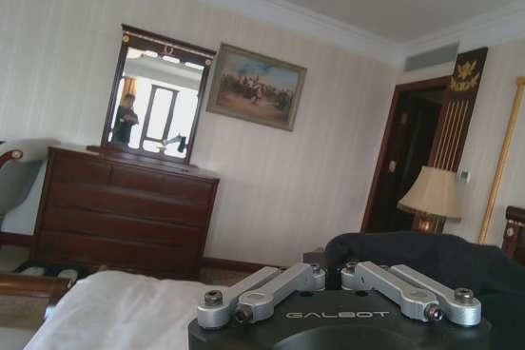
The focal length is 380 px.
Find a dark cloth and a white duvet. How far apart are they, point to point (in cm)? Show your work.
Dark cloth: pixel (121, 134), depth ≈ 305.2 cm
White duvet: pixel (115, 336), depth ≈ 100.0 cm
Difference in the image plane ≈ 125.0 cm
Depth difference = 305.2 - 100.0 = 205.2 cm
Distance = √(difference in the image plane² + depth difference²) = √(125.0² + 205.2²) = 240.3 cm
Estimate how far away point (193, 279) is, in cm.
293.2
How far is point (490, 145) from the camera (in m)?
2.498
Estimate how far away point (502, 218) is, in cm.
228.4
